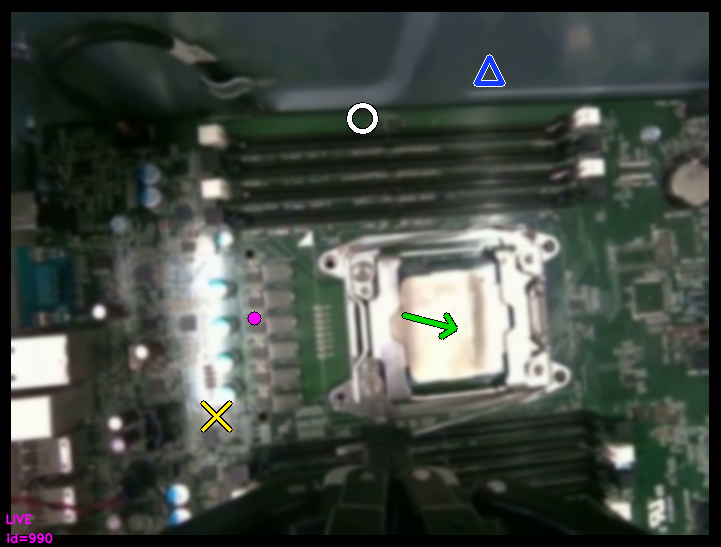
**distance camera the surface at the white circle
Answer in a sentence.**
The depth of the surface at the white circle is 182 millimeters.

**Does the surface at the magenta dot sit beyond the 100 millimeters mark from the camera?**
Yes.

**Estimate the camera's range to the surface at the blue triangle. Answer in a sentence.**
The surface at the blue triangle is at a depth of 161 millimeters.

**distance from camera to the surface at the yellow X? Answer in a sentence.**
The surface at the yellow X sits 175 millimeters from the camera.

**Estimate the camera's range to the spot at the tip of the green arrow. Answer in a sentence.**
The spot at the tip of the green arrow lies at roughly 175 millimeters from the camera.

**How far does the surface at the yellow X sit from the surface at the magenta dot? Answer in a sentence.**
Taking depth into account, the surface at the magenta dot and the surface at the yellow X are 43 millimeters apart.

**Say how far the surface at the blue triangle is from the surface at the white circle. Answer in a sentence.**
The distance from the surface at the blue triangle to the surface at the white circle is 53 millimeters.

